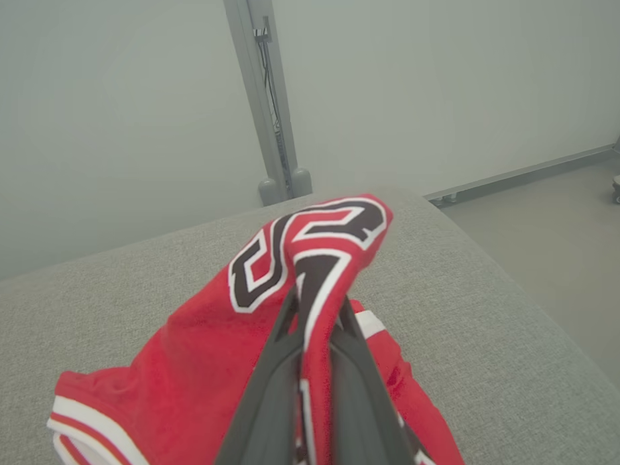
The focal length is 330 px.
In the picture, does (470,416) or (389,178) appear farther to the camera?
(389,178)

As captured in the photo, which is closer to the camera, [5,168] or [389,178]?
[5,168]

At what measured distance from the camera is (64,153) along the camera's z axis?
510 mm

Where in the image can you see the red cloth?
(312,261)

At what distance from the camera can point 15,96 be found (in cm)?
44.3

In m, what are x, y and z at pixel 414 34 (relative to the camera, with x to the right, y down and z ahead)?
(0.175, -0.331, 0.546)

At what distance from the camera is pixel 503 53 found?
601mm

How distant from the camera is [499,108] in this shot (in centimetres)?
68.0

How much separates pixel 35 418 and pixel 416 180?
734 mm

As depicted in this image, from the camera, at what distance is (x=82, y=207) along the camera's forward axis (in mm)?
573

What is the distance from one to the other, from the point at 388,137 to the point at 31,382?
637 millimetres

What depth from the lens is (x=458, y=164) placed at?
2.483 feet

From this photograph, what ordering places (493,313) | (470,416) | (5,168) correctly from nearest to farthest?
(470,416), (493,313), (5,168)

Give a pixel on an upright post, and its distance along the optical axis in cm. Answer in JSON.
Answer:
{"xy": [275, 126], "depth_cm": 59.1}

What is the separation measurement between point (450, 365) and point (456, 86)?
1.873 feet

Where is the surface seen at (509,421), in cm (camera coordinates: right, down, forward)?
(12.6, 12.0, 20.4)

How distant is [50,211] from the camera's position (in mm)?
560

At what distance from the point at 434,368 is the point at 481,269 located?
115 mm

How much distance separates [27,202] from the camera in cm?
53.7
